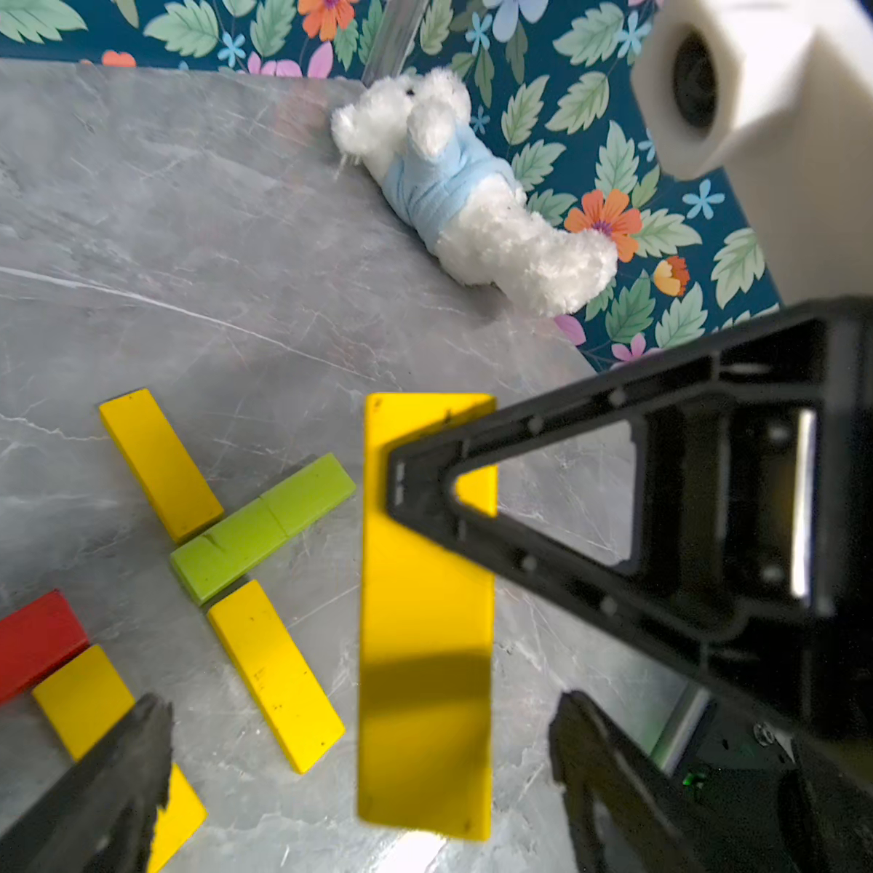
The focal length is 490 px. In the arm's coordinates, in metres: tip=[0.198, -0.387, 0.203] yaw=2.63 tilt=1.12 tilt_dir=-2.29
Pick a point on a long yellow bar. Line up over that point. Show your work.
Long yellow bar: at (424, 604)
Where the gripper would land: (345, 724)
Gap right in the image ~ 0.009 m
Gap up in the image ~ 0.020 m
Image right, in the arm's axes = (cos(yaw), sin(yaw)) = (cos(2.63), sin(2.63)) = (-0.872, 0.490)
Image up, in the arm's axes = (-sin(yaw), cos(yaw)) = (-0.490, -0.872)
Move = gap right * image right + gap up * image up = 0.009 * (-0.872, 0.490) + 0.020 * (-0.490, -0.872) = (-0.018, -0.013) m
Target = tip + move = (0.198, -0.387) + (-0.018, -0.013) = (0.180, -0.400) m
Length of the move = sqrt((-0.018)**2 + (-0.013)**2) = 0.022 m
Lined up before moving (within 0.02 m)? 0.022 >= 0.02, so no
